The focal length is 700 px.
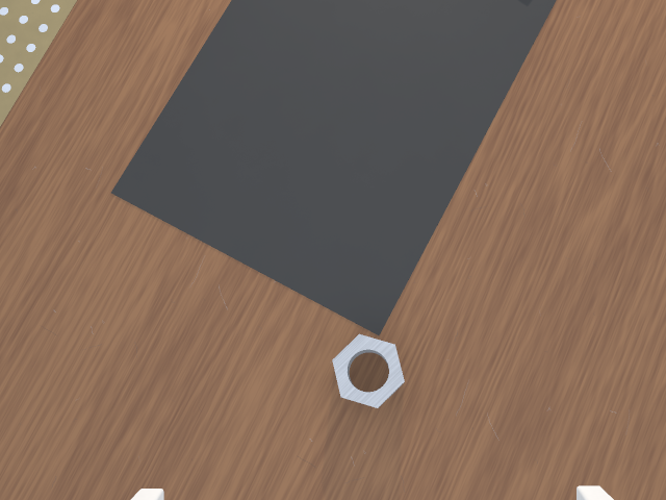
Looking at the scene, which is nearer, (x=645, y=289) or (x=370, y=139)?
(x=645, y=289)

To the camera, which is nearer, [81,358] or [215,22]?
[81,358]

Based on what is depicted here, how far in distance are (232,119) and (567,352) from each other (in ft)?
0.871

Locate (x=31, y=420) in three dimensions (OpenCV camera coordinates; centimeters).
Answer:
(-18.8, 10.6, 44.3)

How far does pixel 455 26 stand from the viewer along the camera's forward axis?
1.573 feet

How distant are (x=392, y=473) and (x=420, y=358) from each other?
0.230 ft

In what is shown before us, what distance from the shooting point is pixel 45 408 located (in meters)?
0.444

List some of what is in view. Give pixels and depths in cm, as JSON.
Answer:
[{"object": "nut", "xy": [348, 358], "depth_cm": 41.5}]

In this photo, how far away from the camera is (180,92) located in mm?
485

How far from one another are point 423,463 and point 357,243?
0.141 metres

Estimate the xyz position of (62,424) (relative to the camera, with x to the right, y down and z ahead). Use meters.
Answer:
(-0.168, 0.109, 0.440)

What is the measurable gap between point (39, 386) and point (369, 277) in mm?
220

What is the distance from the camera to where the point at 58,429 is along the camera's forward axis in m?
0.440

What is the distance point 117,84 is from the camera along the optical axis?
491 mm

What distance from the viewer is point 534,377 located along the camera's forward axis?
423mm

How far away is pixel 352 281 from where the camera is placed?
445mm

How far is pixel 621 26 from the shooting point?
1.543 feet
